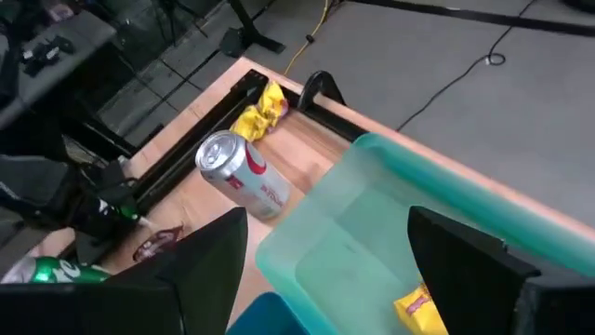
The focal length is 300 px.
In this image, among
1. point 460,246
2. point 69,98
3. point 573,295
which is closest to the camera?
point 573,295

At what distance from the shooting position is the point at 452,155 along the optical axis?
126.9cm

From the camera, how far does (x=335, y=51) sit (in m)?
2.008

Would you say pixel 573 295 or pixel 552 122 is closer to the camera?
pixel 573 295

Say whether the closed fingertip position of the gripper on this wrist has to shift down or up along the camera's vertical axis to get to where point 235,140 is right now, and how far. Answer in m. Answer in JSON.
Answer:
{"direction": "up", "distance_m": 0.048}

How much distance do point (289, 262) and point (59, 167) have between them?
35.6cm

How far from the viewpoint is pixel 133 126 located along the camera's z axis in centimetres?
258.8

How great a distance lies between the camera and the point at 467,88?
4.663 feet

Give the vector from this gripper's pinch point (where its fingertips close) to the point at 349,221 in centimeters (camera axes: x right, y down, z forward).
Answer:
(4.4, 4.5, 24.7)

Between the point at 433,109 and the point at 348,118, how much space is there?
116.3cm

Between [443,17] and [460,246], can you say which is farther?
[443,17]

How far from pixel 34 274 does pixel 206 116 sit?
1.129 feet

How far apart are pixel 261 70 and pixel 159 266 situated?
575 millimetres

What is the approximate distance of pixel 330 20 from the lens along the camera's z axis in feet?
7.364

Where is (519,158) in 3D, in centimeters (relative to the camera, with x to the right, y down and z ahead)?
(83.4, -3.4, 115.5)

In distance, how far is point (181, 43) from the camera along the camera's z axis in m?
3.162

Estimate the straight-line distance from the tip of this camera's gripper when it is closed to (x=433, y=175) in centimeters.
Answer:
22.4

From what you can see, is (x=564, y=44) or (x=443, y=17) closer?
(x=564, y=44)

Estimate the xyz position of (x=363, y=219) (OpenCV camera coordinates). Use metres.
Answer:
(0.070, 0.060, 0.351)

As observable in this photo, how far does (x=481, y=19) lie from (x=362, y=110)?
825 millimetres

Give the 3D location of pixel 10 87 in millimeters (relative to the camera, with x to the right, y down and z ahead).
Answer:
(-714, -196, 729)

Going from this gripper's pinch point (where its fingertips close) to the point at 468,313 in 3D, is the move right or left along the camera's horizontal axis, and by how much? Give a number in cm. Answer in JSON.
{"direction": "right", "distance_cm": 3.0}

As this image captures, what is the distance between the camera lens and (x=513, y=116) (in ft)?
4.112

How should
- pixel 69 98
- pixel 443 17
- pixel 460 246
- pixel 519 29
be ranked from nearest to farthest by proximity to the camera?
pixel 460 246, pixel 69 98, pixel 519 29, pixel 443 17

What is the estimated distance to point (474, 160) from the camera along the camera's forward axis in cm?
122.1

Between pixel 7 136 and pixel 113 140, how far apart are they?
115.1 cm

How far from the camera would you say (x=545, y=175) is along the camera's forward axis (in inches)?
42.71
